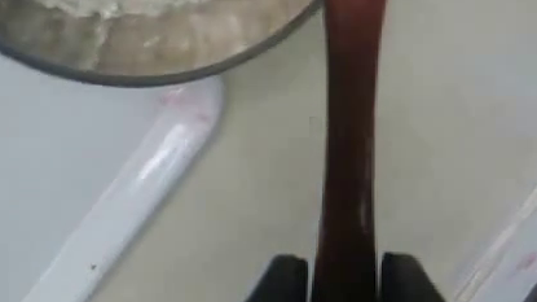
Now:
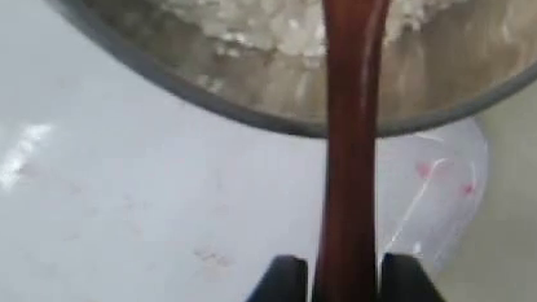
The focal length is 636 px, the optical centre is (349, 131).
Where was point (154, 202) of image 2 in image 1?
out of view
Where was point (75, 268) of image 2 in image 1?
out of view
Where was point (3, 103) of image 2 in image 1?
out of view
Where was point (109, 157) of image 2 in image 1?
out of view
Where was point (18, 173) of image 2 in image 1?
out of view
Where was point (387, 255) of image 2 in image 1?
on the gripper
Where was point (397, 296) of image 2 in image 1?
on the gripper
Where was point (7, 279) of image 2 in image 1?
out of view
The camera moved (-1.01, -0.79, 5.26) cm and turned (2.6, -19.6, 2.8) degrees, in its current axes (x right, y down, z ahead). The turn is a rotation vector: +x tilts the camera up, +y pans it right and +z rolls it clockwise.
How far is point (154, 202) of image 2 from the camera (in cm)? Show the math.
Same point in image 1: out of view, so can't triangulate
Estimated depth ≈ 16.9 cm
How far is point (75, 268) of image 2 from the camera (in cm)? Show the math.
Same point in image 1: out of view, so can't triangulate
Estimated depth ≈ 16.7 cm
